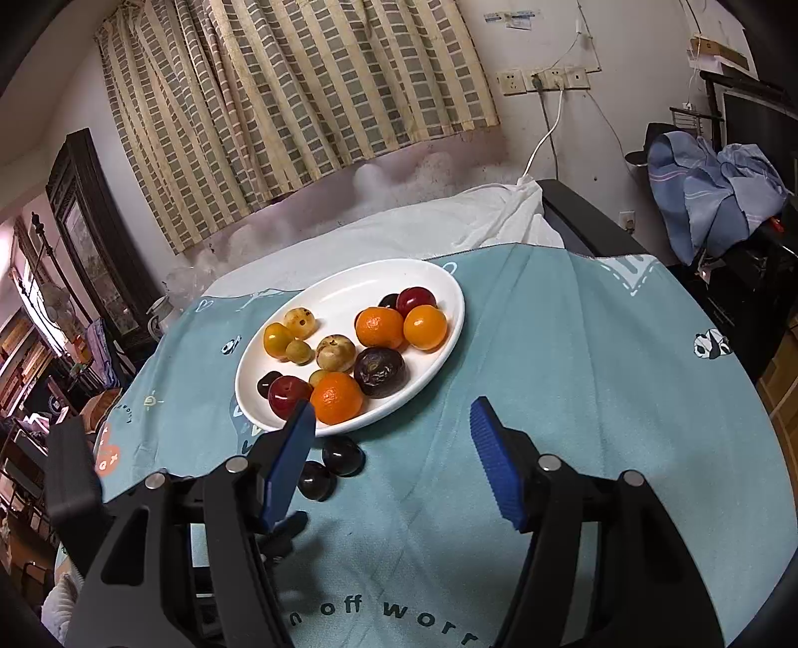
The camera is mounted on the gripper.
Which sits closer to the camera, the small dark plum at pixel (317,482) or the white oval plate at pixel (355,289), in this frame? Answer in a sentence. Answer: Comparing how far the small dark plum at pixel (317,482) and the white oval plate at pixel (355,289) are from the camera, the nearer is the small dark plum.
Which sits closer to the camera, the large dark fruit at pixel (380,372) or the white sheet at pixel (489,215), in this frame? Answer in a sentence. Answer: Comparing how far the large dark fruit at pixel (380,372) and the white sheet at pixel (489,215) are from the camera, the nearer is the large dark fruit.
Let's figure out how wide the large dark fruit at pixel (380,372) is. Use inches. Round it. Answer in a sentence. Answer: The large dark fruit at pixel (380,372) is approximately 2 in in width.
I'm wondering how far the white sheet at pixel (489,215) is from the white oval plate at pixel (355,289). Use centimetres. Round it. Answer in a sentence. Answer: The vector from the white oval plate at pixel (355,289) to the white sheet at pixel (489,215) has a length of 23 cm.
